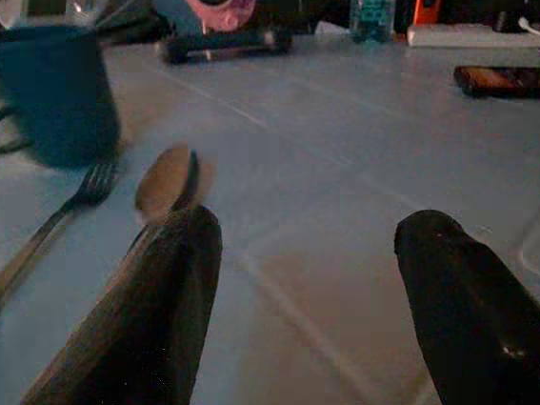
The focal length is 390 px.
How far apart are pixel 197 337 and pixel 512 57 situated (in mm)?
532

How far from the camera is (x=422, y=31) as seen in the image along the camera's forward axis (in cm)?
51.4

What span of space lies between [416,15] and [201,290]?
0.587 metres

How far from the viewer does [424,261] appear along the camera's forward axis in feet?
0.275

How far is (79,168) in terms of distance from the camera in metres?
0.263

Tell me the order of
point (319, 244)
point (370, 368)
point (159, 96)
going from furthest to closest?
point (159, 96) → point (319, 244) → point (370, 368)

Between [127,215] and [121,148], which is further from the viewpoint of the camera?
[121,148]

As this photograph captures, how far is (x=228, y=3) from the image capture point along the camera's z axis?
1.965 feet

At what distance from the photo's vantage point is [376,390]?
4.68 inches

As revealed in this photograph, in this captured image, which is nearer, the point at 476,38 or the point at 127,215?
the point at 127,215

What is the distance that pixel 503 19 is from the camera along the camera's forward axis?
1.583 feet

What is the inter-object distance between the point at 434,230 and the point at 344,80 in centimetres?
35.0

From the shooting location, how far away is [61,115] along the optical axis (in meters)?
0.242

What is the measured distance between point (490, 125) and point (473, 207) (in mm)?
126

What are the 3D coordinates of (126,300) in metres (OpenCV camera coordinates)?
(-0.023, 0.016, 0.063)

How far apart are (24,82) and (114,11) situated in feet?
1.912

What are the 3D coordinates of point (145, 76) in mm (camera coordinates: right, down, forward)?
(-153, -155, 475)

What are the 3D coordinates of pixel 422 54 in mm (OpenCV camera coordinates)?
(197, -190, 489)

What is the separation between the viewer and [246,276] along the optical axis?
6.46 inches

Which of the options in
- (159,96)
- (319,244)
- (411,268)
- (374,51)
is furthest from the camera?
(374,51)

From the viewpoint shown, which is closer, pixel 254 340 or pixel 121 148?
pixel 254 340

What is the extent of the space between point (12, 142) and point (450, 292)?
0.323 meters

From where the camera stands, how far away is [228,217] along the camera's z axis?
20.0 centimetres
